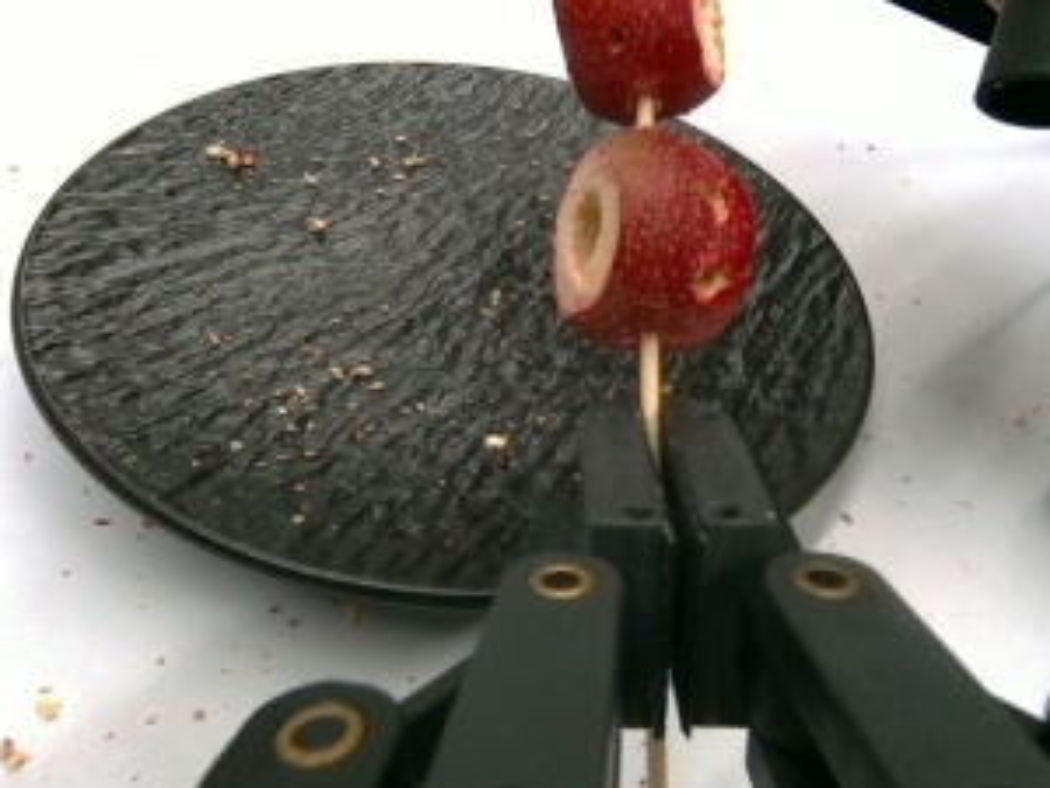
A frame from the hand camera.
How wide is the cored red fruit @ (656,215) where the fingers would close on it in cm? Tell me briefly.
Width-wise, the cored red fruit @ (656,215) comes in at 2.6cm.
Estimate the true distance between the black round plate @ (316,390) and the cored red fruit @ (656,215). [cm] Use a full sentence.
A string stretched from the black round plate @ (316,390) to the cored red fruit @ (656,215) would measure 10.7cm.
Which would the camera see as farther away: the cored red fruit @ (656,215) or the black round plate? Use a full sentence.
Given the cored red fruit @ (656,215) and the black round plate, the farther one from the lens is the black round plate.
